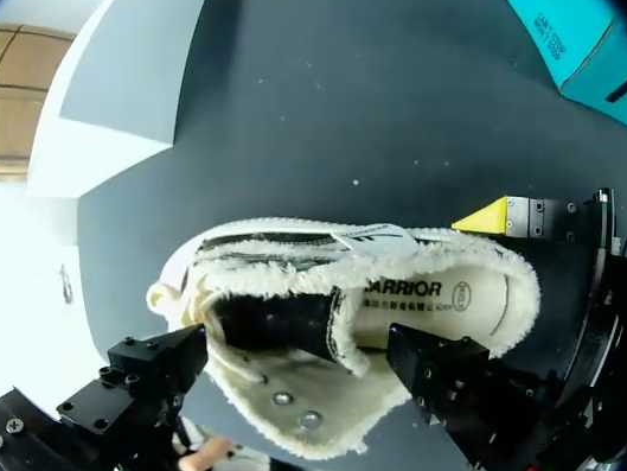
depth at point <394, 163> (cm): 16.0
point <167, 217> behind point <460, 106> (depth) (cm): 9.6
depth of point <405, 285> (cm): 13.8
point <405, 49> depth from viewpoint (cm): 15.0
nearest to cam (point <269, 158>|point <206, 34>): point <269, 158>
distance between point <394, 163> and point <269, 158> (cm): 9.6
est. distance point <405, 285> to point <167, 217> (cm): 23.7
